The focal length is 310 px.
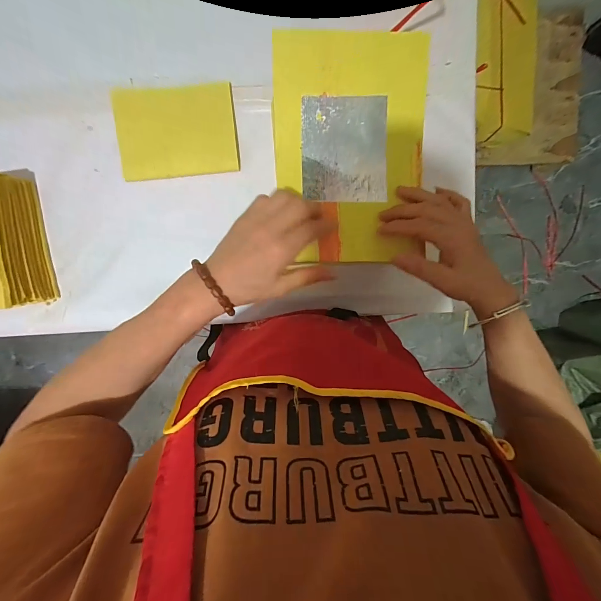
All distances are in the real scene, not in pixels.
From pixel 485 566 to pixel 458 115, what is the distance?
0.486 metres

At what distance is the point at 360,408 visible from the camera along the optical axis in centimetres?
19.5

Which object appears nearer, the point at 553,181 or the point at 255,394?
the point at 255,394

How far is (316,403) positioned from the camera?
0.198 meters

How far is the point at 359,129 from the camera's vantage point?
319 millimetres

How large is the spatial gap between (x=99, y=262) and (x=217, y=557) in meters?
0.448

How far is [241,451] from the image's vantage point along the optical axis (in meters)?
0.167

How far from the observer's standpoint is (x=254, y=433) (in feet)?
0.582

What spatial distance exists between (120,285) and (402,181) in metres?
0.430

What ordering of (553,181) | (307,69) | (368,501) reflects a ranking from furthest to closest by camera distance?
1. (553,181)
2. (307,69)
3. (368,501)

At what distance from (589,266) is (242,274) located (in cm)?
175.7

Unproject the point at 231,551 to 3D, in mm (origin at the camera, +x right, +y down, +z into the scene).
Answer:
(-30, 108, 132)

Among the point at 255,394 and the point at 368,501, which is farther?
the point at 255,394

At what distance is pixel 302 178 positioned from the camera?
0.322 metres

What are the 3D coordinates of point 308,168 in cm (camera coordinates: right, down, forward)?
(0.9, -14.0, 32.4)

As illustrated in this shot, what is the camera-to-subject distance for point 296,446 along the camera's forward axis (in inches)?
6.83

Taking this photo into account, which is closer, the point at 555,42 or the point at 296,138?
the point at 296,138

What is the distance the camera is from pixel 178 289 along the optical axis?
277 mm

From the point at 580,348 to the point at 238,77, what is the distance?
132.9 centimetres

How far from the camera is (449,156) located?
1.357ft

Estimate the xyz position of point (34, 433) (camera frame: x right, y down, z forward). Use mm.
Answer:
(-197, 98, 227)

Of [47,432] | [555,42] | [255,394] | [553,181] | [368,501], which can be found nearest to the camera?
[368,501]

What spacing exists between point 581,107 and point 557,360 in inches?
43.53
